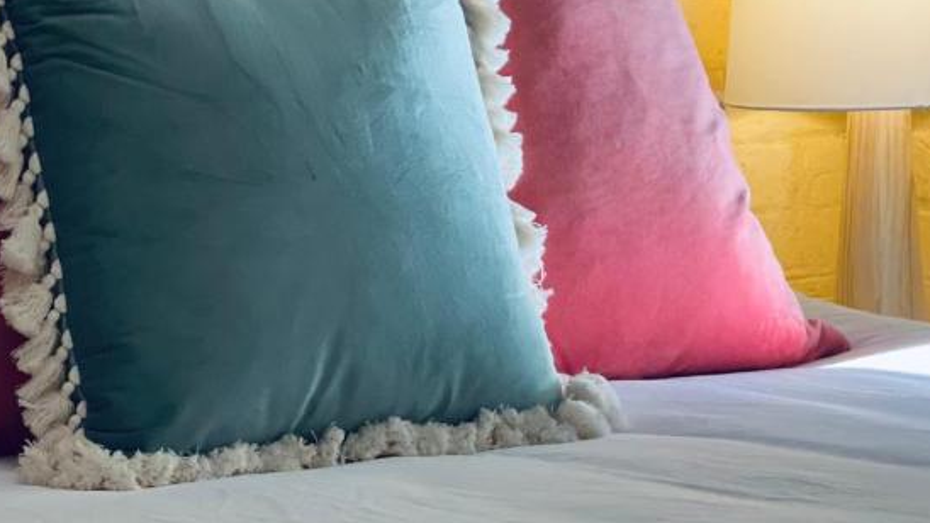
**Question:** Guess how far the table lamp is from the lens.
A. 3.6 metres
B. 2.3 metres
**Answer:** A

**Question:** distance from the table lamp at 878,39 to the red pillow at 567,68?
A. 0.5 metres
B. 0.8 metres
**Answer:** B

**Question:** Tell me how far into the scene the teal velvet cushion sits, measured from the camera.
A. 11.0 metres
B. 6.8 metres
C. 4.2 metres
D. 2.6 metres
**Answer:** D

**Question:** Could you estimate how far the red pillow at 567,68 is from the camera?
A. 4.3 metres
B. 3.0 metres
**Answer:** B

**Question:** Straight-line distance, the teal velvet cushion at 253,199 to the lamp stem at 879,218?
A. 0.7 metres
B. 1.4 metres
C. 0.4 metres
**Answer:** B

